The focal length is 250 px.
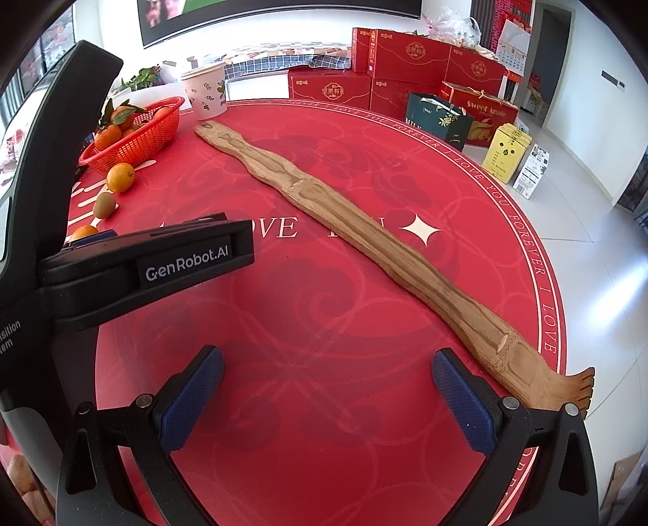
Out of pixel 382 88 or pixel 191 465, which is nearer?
pixel 191 465

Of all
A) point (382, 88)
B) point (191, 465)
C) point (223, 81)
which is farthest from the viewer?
point (382, 88)

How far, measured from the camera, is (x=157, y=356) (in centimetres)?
11.0

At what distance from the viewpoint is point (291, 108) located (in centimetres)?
28.6

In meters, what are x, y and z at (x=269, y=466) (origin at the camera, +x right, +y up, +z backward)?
(-0.025, -0.084, -0.085)

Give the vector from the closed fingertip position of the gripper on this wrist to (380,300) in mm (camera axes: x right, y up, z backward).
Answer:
(27, 24, 0)

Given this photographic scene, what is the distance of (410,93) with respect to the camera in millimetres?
892

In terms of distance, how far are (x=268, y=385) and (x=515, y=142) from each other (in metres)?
1.264

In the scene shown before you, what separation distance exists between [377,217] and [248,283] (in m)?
0.094

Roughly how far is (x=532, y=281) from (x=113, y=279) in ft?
0.741

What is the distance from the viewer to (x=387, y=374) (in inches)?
4.27

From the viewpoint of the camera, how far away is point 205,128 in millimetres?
245

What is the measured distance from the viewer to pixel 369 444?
0.091 metres

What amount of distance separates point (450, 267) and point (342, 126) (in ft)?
0.671

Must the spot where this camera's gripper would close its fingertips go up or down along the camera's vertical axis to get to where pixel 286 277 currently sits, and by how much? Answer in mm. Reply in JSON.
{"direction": "up", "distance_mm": 36}

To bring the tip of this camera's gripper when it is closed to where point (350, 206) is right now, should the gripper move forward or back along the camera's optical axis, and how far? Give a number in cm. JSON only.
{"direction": "forward", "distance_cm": 2.8}

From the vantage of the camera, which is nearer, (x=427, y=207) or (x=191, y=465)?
(x=191, y=465)

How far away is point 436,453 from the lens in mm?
86

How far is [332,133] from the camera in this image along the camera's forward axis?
23.6 centimetres

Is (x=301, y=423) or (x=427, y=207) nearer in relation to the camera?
(x=301, y=423)

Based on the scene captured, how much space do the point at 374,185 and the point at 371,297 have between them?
9.9cm

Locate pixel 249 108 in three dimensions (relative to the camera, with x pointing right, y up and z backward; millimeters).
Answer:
(-114, 250, -297)

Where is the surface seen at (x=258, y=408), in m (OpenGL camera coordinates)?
(-0.031, -0.060, -0.100)

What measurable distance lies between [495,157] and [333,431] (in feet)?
4.241

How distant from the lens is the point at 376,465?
0.279ft

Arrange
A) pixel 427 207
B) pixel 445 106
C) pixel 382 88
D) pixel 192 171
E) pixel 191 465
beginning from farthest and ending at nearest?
pixel 382 88 → pixel 445 106 → pixel 192 171 → pixel 427 207 → pixel 191 465

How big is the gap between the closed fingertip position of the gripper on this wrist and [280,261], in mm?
55
